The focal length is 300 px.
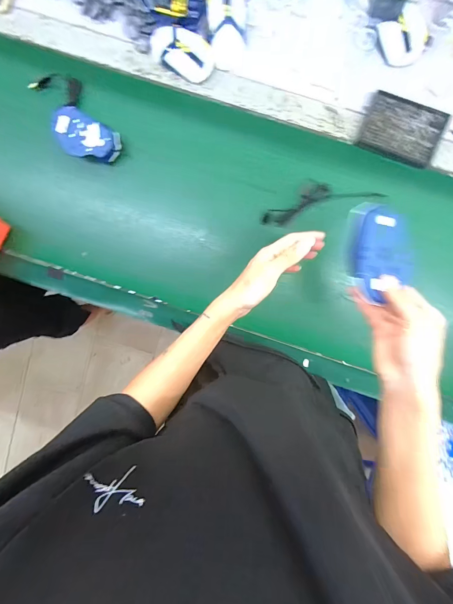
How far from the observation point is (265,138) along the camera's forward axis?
1.810ft

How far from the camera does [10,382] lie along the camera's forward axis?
143.9 centimetres

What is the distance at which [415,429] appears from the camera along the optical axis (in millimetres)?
327

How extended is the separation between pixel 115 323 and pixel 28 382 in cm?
51.6

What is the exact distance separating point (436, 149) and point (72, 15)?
0.703 meters

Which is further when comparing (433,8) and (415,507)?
(433,8)

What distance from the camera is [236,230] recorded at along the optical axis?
0.598 metres

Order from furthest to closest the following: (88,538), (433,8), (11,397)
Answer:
(11,397)
(433,8)
(88,538)

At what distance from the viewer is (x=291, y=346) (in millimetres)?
620

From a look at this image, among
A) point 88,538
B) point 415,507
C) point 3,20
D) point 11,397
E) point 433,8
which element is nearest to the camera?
point 88,538

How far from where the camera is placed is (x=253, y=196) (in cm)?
57.9

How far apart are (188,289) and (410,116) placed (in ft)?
1.671

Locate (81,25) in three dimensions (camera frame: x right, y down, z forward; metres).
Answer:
(-0.267, -0.509, 0.547)

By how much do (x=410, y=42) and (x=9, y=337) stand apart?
106.3cm

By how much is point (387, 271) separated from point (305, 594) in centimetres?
31.7

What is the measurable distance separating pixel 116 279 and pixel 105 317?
861 millimetres

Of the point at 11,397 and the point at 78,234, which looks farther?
the point at 11,397

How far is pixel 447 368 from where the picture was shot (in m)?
0.736

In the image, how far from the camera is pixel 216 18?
19.96 inches

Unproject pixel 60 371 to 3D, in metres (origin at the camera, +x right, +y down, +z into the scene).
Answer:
(-0.794, 0.332, 1.419)

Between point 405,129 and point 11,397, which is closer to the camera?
point 405,129

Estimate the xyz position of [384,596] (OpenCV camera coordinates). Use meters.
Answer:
(0.093, 0.174, 0.175)

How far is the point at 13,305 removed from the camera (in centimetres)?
77.5
